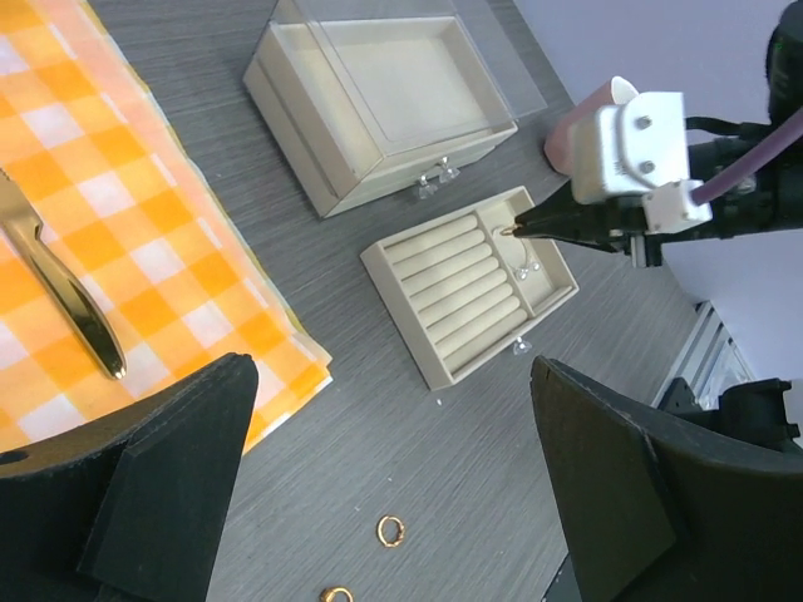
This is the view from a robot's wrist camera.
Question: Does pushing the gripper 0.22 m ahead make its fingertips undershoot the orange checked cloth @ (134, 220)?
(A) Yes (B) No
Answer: B

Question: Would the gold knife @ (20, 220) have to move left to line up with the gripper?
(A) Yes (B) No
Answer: B

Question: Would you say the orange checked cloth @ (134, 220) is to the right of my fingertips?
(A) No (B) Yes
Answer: A

